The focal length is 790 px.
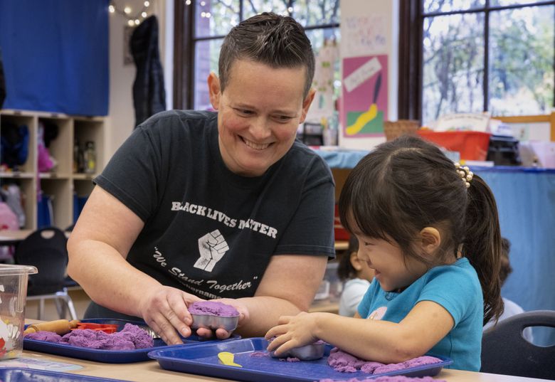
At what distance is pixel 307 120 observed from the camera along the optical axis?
582 cm

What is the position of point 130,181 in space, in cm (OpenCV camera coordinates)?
(-29, -2, 158)

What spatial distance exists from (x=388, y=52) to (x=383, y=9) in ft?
1.00

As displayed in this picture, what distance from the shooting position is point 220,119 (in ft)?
5.14

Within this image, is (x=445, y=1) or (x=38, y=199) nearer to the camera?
(x=445, y=1)

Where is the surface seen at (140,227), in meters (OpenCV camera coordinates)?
(-0.28, 0.07, 1.61)

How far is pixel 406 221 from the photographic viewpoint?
1.31 meters

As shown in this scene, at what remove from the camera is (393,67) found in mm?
5578

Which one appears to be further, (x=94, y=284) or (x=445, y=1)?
(x=445, y=1)

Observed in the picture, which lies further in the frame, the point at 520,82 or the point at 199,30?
the point at 199,30

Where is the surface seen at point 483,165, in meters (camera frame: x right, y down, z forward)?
(0.96, -0.12, 3.71)

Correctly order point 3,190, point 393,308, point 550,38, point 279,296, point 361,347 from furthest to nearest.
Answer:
point 3,190
point 550,38
point 279,296
point 393,308
point 361,347

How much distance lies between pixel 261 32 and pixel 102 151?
19.4 feet

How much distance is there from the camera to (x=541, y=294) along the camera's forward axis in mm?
3559

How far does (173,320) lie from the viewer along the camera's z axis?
128 centimetres

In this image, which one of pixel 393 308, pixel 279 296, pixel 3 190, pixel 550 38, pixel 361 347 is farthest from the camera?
pixel 3 190

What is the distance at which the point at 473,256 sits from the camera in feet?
4.83

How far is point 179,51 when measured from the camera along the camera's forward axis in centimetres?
702

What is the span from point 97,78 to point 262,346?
20.5ft

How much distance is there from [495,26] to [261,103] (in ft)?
13.9

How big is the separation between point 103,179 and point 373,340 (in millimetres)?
696

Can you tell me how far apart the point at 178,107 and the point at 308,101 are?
5.47 m

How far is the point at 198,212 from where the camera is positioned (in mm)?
1625
